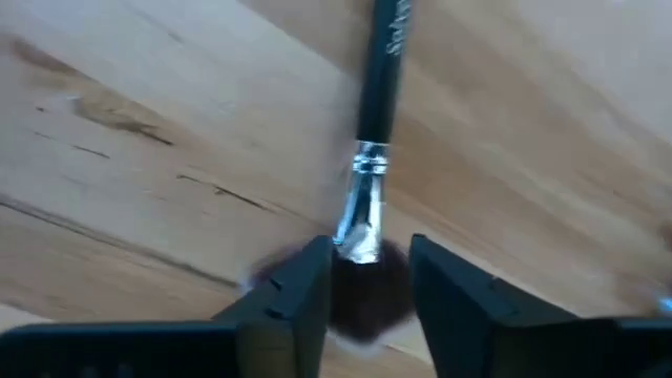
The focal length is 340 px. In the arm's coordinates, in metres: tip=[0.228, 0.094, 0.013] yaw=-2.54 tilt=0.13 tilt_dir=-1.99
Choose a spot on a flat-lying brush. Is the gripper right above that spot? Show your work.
Flat-lying brush: pixel (375, 138)
Going straight down, the gripper lands at: (365, 222)
Offset right in the picture ≈ 0.003 m
Offset up in the picture ≈ 0.032 m
Picture right, in the arm's axes = (cos(yaw), sin(yaw)) = (cos(-2.54), sin(-2.54)) = (-0.824, -0.566)
Picture up, in the arm's axes = (-sin(yaw), cos(yaw)) = (0.566, -0.824)
Move = offset right × picture right + offset up × picture up = 0.003 × (-0.824, -0.566) + 0.032 × (0.566, -0.824) = (0.016, -0.028) m
Target = tip + move = (0.228, 0.094) + (0.016, -0.028) = (0.244, 0.066) m
Distance to move = √(0.016² + (-0.028)²) = 0.032 m
Lined up (within 0.02 m)? 0.032 ≥ 0.02, so no
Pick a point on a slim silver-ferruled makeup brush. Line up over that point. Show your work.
Slim silver-ferruled makeup brush: pixel (377, 96)
Going straight down, the gripper lands at: (365, 222)
Offset right in the picture ≈ 0.004 m
Offset up in the picture ≈ 0.046 m
Picture right, in the arm's axes = (cos(yaw), sin(yaw)) = (cos(-2.54), sin(-2.54)) = (-0.824, -0.566)
Picture up, in the arm's axes = (-sin(yaw), cos(yaw)) = (0.566, -0.824)
Move = offset right × picture right + offset up × picture up = 0.004 × (-0.824, -0.566) + 0.046 × (0.566, -0.824) = (0.023, -0.040) m
Target = tip + move = (0.228, 0.094) + (0.023, -0.040) = (0.251, 0.054) m
Distance to move = √(0.023² + (-0.040)²) = 0.046 m
Lined up to begin with (within 0.02 m)? 0.046 ≥ 0.02, so no
